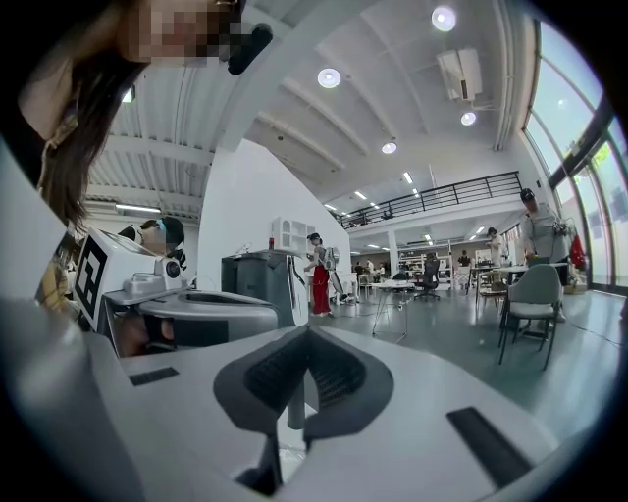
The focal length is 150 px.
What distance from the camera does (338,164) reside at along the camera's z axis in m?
6.168

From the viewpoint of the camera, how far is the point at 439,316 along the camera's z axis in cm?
189.4

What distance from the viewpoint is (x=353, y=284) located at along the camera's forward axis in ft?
12.969

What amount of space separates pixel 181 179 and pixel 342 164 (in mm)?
6476

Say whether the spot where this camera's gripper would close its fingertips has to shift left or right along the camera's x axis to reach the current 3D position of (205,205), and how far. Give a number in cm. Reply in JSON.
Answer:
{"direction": "left", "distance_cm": 112.2}

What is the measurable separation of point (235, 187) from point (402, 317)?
3552 millimetres

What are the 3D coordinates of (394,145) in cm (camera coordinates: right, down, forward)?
(262.4, -341.0, 372.4)

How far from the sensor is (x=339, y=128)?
4.503 meters

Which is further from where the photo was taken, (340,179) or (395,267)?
(340,179)

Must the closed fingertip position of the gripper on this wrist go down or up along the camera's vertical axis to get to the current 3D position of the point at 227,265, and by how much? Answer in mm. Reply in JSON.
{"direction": "down", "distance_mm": 81}

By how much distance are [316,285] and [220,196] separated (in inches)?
77.66

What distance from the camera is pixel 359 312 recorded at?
2.709m

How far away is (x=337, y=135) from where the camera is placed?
4.846m

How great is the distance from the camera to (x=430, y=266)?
2847mm

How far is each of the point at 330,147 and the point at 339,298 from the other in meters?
5.910

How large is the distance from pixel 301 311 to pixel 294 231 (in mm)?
1808

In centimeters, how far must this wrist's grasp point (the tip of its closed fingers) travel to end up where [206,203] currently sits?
176.6

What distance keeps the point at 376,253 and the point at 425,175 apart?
174.49 inches

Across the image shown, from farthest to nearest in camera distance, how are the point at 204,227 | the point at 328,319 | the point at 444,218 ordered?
the point at 444,218 > the point at 328,319 > the point at 204,227

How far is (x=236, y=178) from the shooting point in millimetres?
2239

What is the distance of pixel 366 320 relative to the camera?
7.322 ft

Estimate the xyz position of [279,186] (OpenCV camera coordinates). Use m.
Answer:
(-0.704, -1.418, 2.972)

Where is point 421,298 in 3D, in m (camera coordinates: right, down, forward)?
(2.806, 1.171, 3.211)

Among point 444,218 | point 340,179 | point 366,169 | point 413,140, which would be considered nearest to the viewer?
point 444,218

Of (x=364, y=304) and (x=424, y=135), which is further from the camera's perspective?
(x=424, y=135)

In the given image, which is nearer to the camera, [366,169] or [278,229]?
[278,229]

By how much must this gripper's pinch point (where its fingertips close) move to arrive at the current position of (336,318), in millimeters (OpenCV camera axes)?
(424, 1083, 2332)
